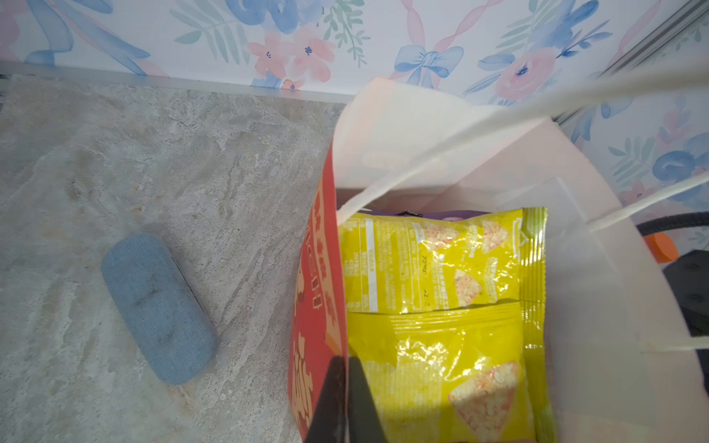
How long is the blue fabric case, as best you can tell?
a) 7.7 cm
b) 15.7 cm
b) 15.7 cm
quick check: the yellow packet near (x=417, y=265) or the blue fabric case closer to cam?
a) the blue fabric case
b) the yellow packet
b) the yellow packet
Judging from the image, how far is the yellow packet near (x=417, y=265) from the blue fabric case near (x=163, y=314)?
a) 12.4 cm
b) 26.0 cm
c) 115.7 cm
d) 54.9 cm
b) 26.0 cm
